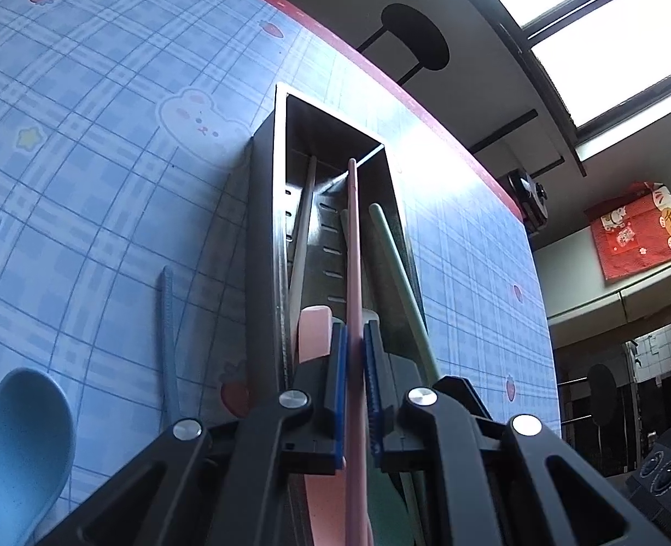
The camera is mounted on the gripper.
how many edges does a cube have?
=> twelve
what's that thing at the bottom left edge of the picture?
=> a blue spoon
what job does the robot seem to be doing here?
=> sorting utensils with a tray
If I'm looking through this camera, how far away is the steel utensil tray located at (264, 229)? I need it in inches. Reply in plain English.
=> Seen from the camera, the steel utensil tray located at (264, 229) lies at a depth of 6.0 inches.
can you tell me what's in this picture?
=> a black gripper is over a long metal tray holding pink, green and pale utensils, on a table with a blue plaid cover and a blue spoon lying to the left.
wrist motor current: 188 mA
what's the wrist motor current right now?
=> 188 mA
